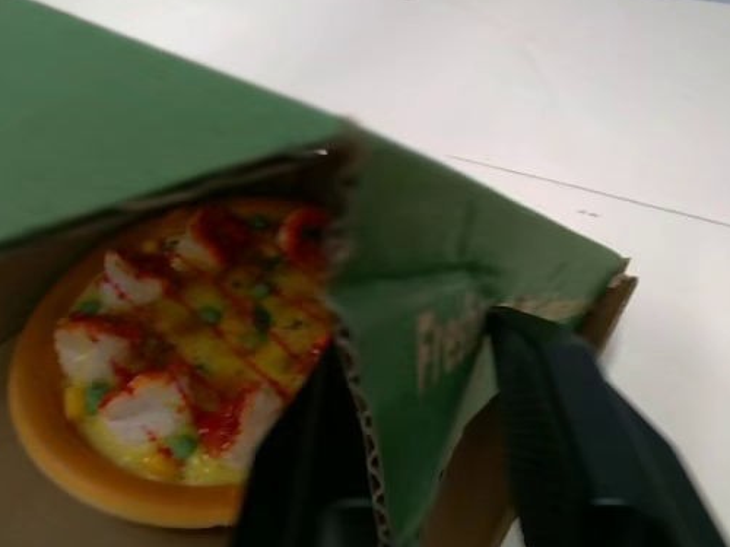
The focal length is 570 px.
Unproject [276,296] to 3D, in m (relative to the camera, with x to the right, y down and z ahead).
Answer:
(-0.038, 0.010, 0.251)

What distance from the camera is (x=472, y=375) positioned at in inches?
4.04

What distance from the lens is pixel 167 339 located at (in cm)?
23.5

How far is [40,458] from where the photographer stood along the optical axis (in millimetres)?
200

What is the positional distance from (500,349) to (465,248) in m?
0.017

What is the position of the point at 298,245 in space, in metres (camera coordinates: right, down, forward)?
(-0.031, -0.013, 0.274)

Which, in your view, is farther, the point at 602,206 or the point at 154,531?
the point at 602,206

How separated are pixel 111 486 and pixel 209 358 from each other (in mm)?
57

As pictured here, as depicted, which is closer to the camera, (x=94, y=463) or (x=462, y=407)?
(x=462, y=407)

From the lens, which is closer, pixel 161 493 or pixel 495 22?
pixel 161 493

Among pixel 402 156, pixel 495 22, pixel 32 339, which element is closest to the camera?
pixel 402 156

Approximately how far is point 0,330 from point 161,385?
104mm

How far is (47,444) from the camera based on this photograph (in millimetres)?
203

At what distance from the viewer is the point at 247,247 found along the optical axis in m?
0.271

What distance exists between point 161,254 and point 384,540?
217 millimetres

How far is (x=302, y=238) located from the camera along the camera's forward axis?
0.910 feet

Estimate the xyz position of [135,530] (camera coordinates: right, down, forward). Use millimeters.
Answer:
(-82, 92, 208)

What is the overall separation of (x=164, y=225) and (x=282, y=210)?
5.6 centimetres

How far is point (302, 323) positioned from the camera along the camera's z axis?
0.240 m

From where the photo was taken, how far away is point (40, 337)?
24.3cm

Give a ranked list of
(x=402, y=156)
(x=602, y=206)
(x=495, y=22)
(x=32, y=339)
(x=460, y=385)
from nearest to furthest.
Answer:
(x=402, y=156) → (x=460, y=385) → (x=32, y=339) → (x=602, y=206) → (x=495, y=22)

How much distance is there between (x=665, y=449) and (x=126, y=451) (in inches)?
7.36

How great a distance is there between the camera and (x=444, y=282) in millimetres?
85
